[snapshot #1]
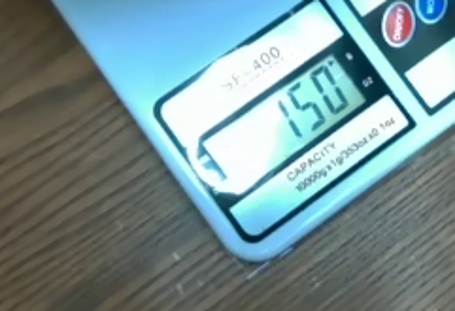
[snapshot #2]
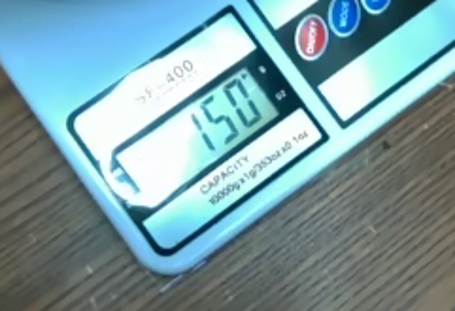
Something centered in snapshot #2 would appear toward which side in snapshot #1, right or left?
Right.
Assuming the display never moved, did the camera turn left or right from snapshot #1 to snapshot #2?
Right.
